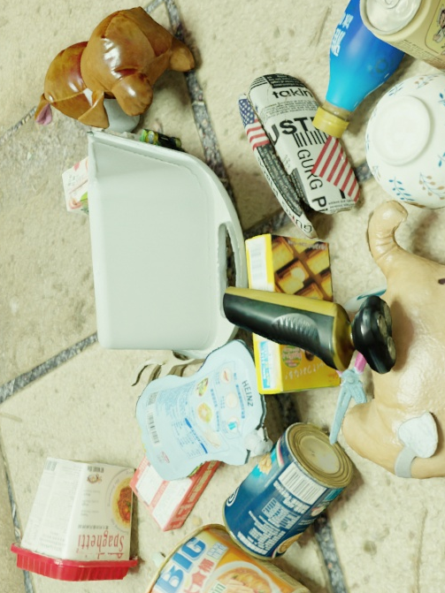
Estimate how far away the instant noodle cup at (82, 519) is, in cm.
91.8
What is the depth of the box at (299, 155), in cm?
77.4
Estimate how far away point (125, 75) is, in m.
0.838
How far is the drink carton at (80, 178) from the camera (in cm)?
94.3
